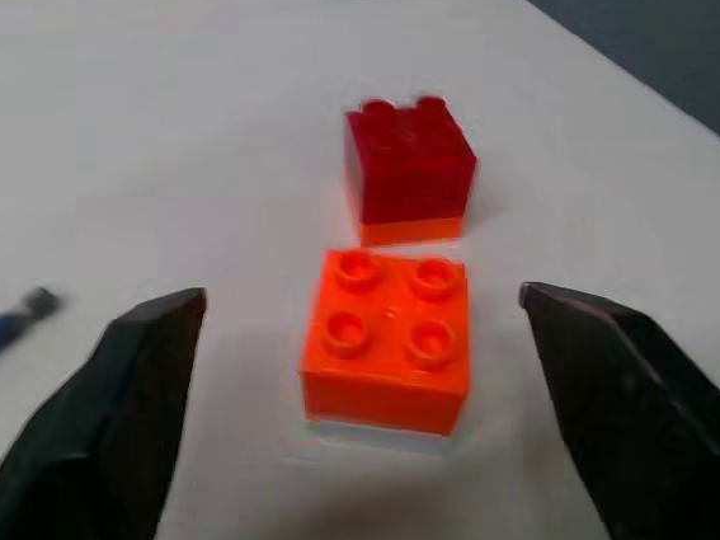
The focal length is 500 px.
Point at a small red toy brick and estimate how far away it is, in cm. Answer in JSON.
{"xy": [386, 356], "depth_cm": 9.8}
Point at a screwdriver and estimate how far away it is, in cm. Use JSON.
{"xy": [8, 327], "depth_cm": 12.9}
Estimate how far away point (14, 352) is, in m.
0.125
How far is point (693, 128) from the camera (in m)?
0.191
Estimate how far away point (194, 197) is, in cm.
16.4
